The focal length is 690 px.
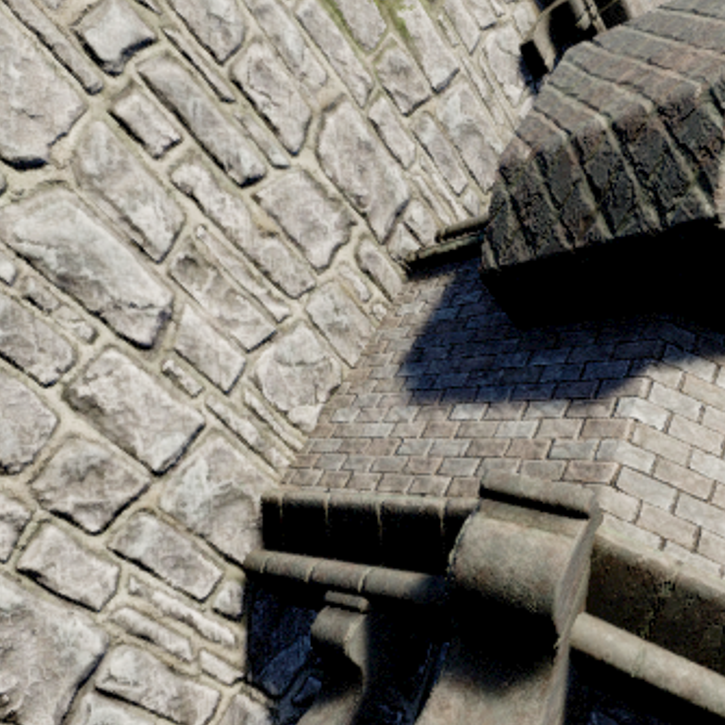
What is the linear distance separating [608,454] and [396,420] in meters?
1.52

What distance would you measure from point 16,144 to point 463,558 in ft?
9.57

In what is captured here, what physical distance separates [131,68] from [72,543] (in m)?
2.52

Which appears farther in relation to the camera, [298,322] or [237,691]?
[298,322]

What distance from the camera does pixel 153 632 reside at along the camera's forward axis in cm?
387

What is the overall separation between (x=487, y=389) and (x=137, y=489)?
1954mm

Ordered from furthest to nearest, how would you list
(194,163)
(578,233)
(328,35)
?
1. (328,35)
2. (194,163)
3. (578,233)

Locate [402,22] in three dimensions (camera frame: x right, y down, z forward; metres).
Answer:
(0.36, -2.46, 5.60)

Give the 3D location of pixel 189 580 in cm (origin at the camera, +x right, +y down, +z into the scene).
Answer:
(-95, 126, 403)

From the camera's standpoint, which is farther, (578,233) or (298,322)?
(298,322)

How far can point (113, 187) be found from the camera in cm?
409

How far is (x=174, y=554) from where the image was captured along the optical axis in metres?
4.00

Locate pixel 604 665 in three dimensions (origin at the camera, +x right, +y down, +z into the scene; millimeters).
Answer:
(958, 1204, 2504)

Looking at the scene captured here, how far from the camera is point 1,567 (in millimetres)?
3501

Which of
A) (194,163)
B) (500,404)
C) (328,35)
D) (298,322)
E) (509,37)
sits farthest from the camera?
(509,37)

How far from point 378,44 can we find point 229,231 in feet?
6.52

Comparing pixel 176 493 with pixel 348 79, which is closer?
pixel 176 493

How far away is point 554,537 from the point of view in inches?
99.5

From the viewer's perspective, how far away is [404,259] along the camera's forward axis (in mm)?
5351

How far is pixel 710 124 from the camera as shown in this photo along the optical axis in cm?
297

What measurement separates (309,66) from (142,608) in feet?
11.6

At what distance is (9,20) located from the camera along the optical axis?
391cm

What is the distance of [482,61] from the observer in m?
6.16
